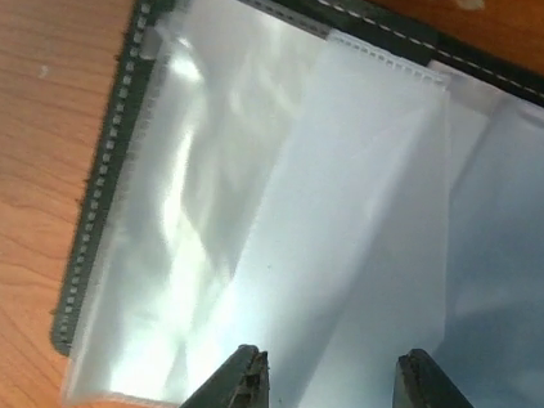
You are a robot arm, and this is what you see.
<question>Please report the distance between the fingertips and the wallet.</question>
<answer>Roughly 36 mm.</answer>
